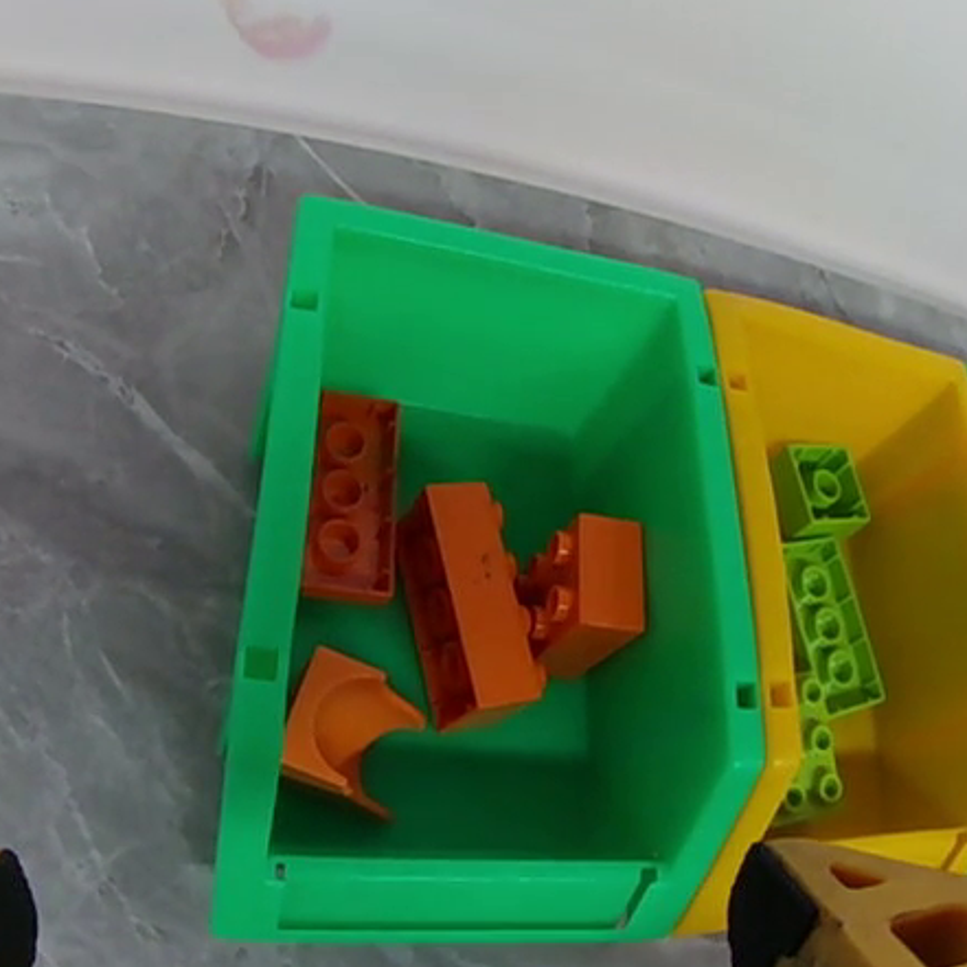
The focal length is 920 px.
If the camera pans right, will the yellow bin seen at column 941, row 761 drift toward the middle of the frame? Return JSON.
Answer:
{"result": "yes"}
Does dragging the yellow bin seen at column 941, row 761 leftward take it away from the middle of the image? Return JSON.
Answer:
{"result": "no"}
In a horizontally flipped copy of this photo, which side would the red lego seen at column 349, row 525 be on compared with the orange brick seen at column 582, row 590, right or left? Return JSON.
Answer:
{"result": "right"}
